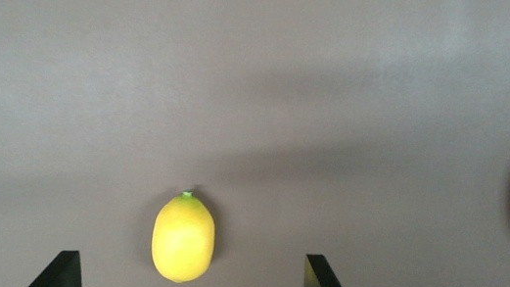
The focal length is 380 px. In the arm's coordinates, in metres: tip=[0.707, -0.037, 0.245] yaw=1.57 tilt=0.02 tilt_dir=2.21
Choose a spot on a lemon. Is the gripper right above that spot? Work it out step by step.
Lemon: pixel (182, 240)
Spot straight below the gripper: (204, 170)
Error right in the picture ≈ -0.021 m
Error up in the picture ≈ -0.053 m
Picture right, in the arm's axes = (cos(yaw), sin(yaw)) = (cos(1.57), sin(1.57)) = (0.001, 1.000)
Picture up, in the arm's axes = (-sin(yaw), cos(yaw)) = (-1.000, 0.001)
Move = error right · picture right + error up · picture up = -0.021 · (0.001, 1.000) + (-0.053) · (-1.000, 0.001) = (0.053, -0.021) m
Goal = tip + move = (0.707, -0.037) + (0.053, -0.021) = (0.760, -0.058) m
Distance to move = √(0.053² + (-0.021)²) = 0.057 m
Lined up (within 0.02 m)? 0.057 ≥ 0.02, so no
